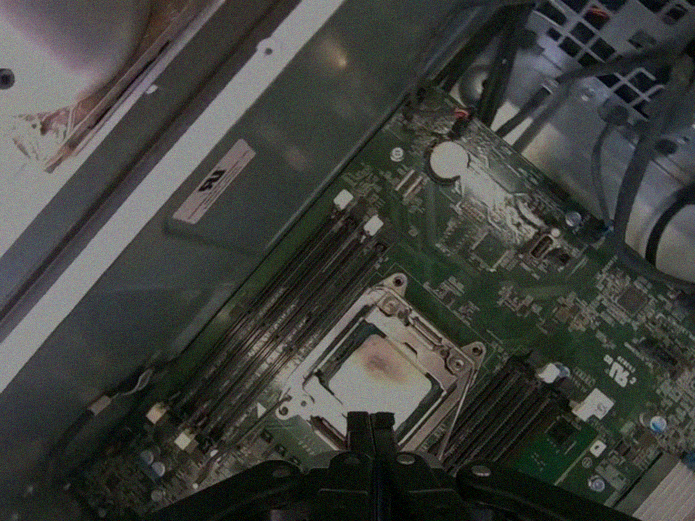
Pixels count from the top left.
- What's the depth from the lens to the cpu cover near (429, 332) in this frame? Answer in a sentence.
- The distance from the camera to the cpu cover near (429, 332) is 22.6 cm.
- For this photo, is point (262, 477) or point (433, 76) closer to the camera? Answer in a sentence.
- Comparing point (262, 477) and point (433, 76), the smaller distance from the camera belongs to point (262, 477).
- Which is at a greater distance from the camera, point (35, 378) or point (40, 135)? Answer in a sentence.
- Between point (35, 378) and point (40, 135), the object deeper in the scene is point (40, 135).
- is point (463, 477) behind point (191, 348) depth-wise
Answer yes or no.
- no
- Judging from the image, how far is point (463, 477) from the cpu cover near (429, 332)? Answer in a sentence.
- The actual distance between point (463, 477) and the cpu cover near (429, 332) is close to 12.1 cm.
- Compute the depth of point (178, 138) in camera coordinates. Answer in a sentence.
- The distance from the camera to point (178, 138) is 8.9 cm.
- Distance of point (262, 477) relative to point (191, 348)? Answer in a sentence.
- As the crow flies, point (191, 348) to point (262, 477) is 15.2 cm.
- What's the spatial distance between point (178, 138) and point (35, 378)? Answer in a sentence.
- Going straight from point (178, 138) to point (35, 378) covers 9.4 cm.
